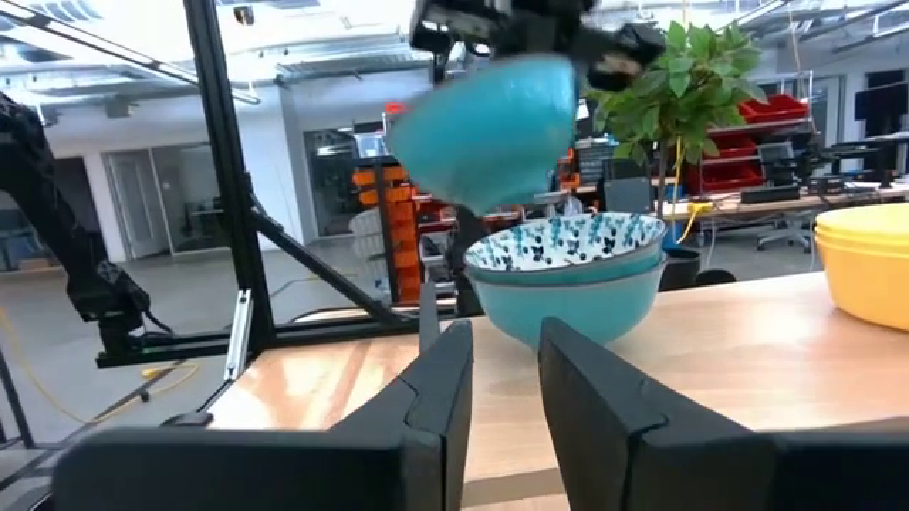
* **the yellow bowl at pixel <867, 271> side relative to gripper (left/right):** right
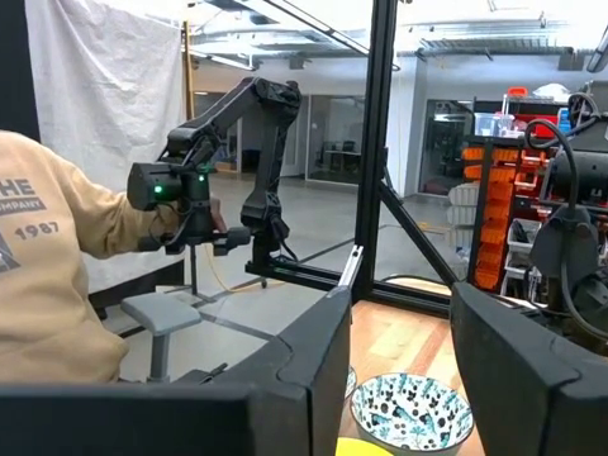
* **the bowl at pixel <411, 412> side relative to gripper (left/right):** right
